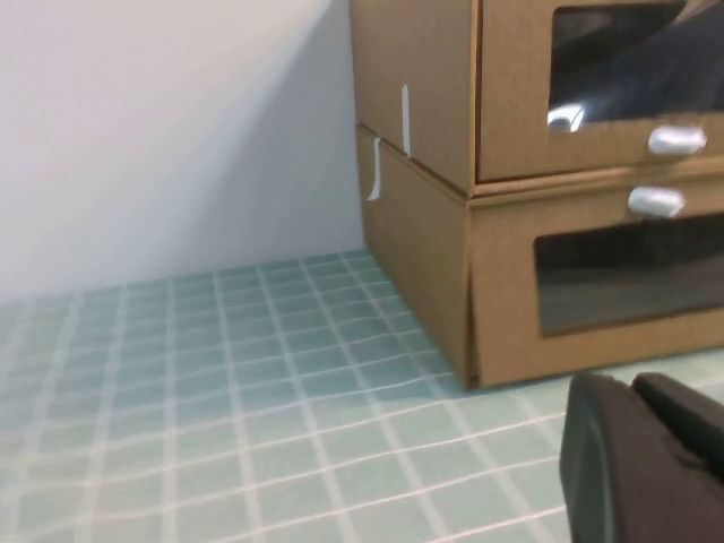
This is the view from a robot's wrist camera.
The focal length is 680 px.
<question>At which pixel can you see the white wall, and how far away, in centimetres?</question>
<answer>x=171, y=126, 71.5 centimeters</answer>
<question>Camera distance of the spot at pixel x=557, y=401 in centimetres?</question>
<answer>approx. 47.8 centimeters</answer>
